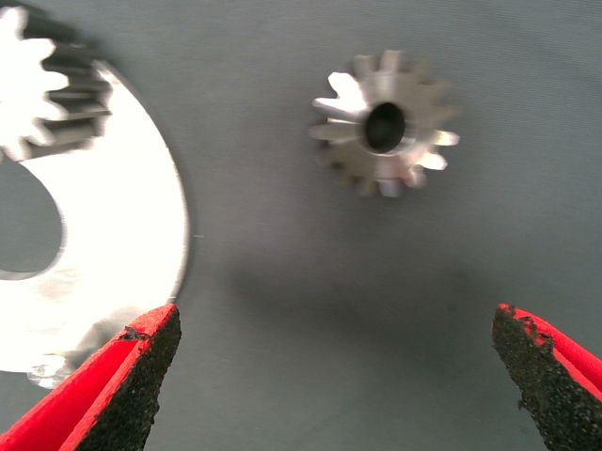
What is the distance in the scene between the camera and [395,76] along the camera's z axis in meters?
0.099

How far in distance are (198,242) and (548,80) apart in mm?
135

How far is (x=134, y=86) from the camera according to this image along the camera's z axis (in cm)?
11.8

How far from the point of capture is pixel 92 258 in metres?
0.134

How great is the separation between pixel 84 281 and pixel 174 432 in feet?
0.294

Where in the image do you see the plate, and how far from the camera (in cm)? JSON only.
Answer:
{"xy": [113, 243], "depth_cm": 13.2}

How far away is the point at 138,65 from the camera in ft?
0.379

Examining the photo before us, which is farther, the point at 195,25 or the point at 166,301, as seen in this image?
the point at 166,301

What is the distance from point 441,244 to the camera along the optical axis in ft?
0.461

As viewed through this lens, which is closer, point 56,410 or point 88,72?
point 56,410

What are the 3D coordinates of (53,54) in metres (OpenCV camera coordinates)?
(-0.066, -0.043, 0.093)

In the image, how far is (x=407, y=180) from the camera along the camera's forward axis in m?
0.107

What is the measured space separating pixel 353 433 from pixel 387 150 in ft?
0.467

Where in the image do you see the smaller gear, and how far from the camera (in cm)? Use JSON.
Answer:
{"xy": [385, 124], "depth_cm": 10.8}

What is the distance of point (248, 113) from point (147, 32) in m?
0.039

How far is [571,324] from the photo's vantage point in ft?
0.509

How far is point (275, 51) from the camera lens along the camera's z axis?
116 mm

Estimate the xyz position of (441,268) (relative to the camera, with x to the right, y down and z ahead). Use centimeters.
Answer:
(5.4, 1.9, 14.4)

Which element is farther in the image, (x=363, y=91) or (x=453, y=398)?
(x=453, y=398)
